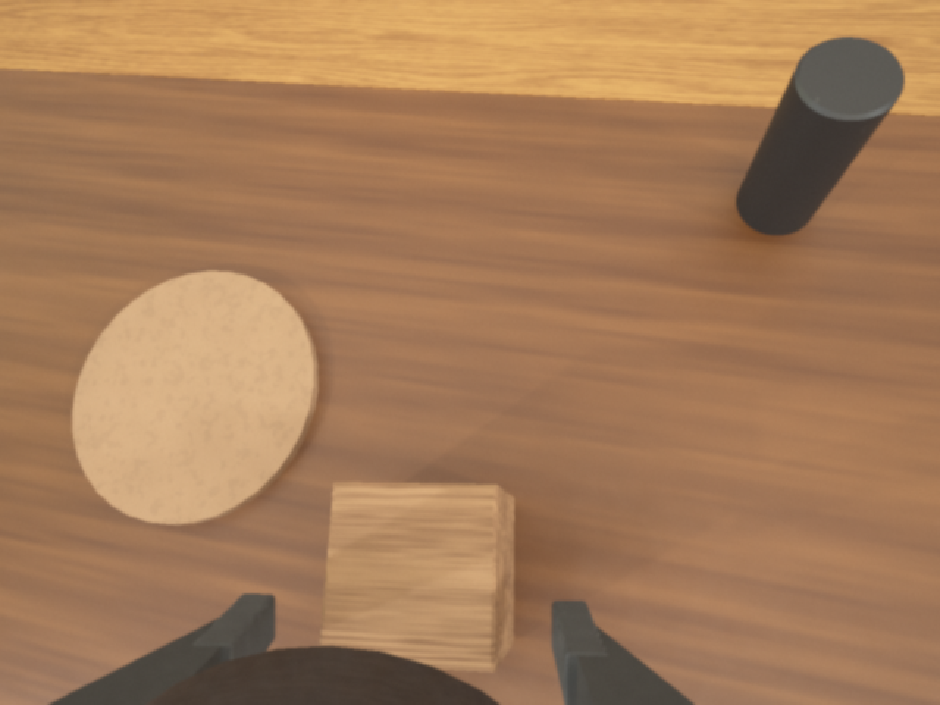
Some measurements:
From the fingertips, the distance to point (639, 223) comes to 14.0 cm.
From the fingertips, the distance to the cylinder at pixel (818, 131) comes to 15.1 cm.
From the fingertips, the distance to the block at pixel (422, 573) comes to 1.4 cm.
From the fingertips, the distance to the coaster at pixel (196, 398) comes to 11.1 cm.
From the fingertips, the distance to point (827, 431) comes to 12.7 cm.
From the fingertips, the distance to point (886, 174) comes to 19.5 cm.
